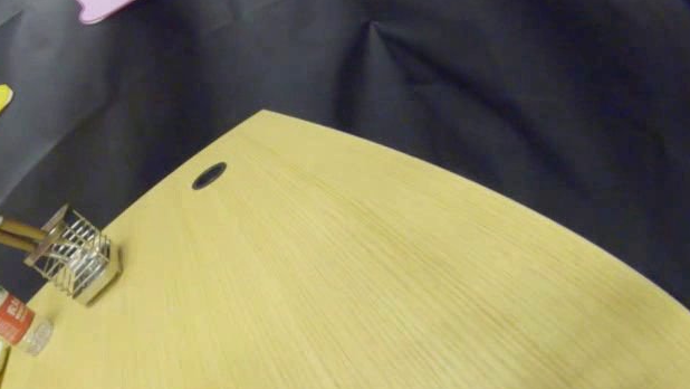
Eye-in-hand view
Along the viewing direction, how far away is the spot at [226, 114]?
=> 73.3 cm
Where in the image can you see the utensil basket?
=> [72, 255]
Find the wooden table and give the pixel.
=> [406, 315]
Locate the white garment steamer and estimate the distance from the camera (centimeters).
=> Not found
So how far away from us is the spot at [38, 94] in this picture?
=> 50.4 cm
